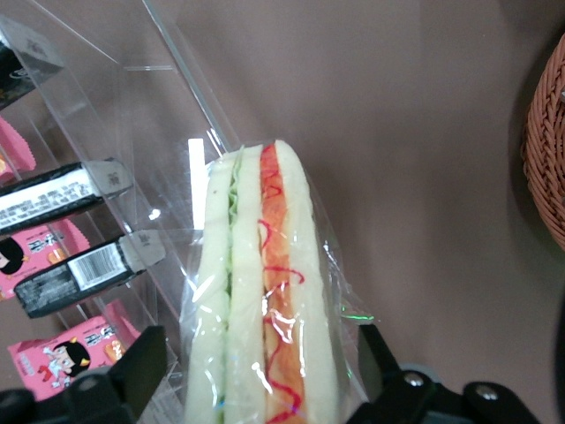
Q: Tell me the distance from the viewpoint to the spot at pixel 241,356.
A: 11.4 centimeters.
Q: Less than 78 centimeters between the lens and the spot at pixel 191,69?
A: Yes.
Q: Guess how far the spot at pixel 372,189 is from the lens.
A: 34.0 centimeters.
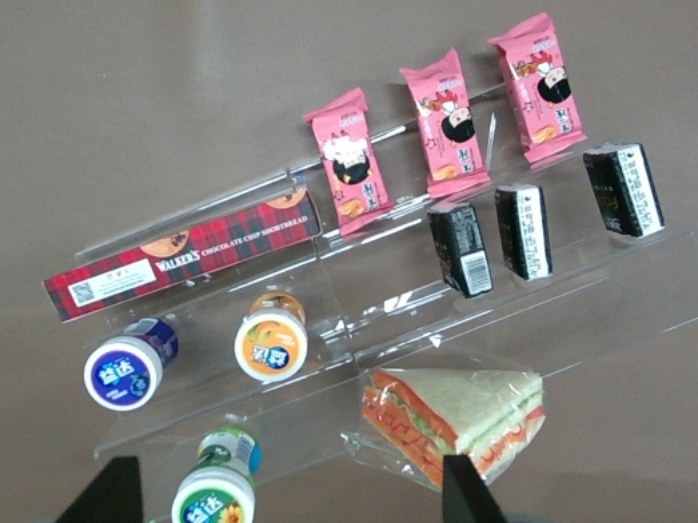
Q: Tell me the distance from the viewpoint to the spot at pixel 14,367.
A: 54.2 centimeters.
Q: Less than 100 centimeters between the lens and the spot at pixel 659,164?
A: Yes.
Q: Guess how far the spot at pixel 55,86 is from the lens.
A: 50.6 centimeters.
